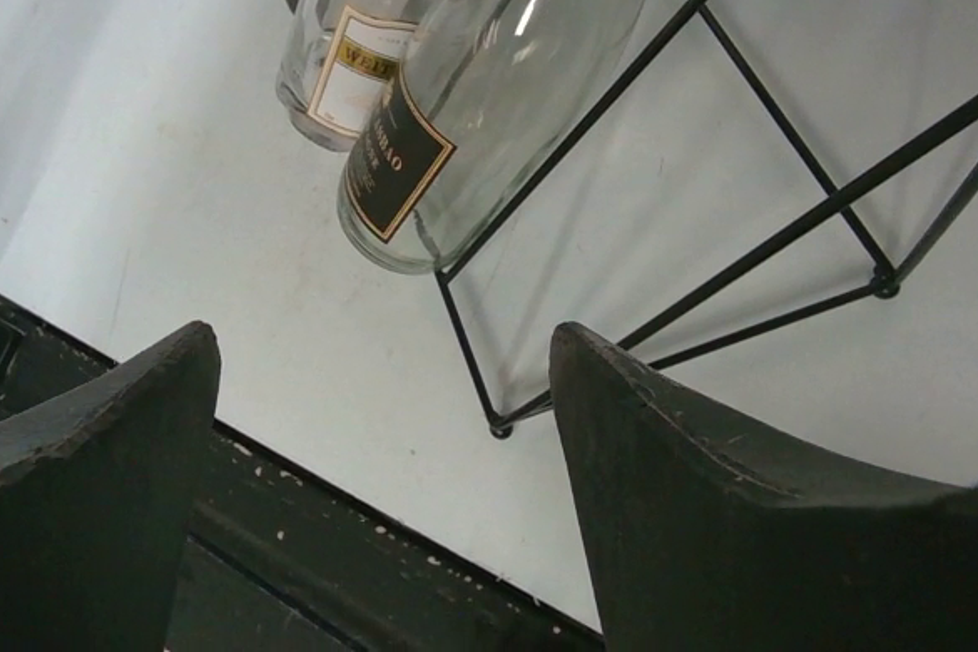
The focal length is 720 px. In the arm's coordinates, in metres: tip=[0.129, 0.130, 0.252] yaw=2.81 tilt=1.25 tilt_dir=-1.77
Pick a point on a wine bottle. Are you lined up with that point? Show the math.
Wine bottle: at (517, 42)
Spot straight below the gripper: (575, 437)
Offset right in the image ≈ 0.014 m, after correcting for the viewing angle (in raw pixels, the point is left of the landing spot)
Offset up in the image ≈ 0.136 m
Image right, in the arm's axes = (cos(yaw), sin(yaw)) = (cos(2.81), sin(2.81)) = (-0.946, 0.326)
Image up, in the arm's axes = (-sin(yaw), cos(yaw)) = (-0.326, -0.946)
Move = offset right × image right + offset up × image up = 0.014 × (-0.946, 0.326) + 0.136 × (-0.326, -0.946) = (-0.058, -0.124) m
New position = tip + move = (0.129, 0.130) + (-0.058, -0.124) = (0.071, 0.006) m
Distance to move = √((-0.058)² + (-0.124)²) = 0.137 m
Lined up (within 0.02 m)? 0.137 ≥ 0.02, so no
